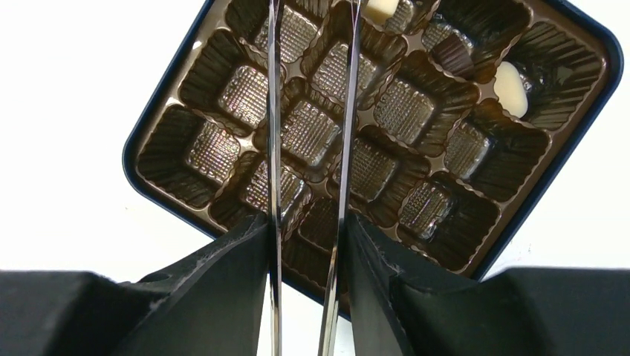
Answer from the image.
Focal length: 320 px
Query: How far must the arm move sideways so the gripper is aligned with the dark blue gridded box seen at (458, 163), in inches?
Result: Right by 3.8 inches.
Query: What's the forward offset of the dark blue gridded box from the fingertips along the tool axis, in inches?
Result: 2.2 inches.
